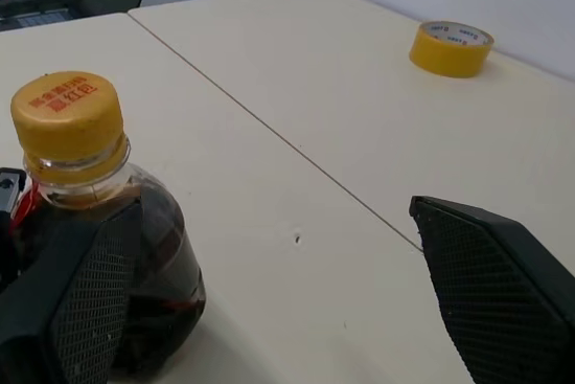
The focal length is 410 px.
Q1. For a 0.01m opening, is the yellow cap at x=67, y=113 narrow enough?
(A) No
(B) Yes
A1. A

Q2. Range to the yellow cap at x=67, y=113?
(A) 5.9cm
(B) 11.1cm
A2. B

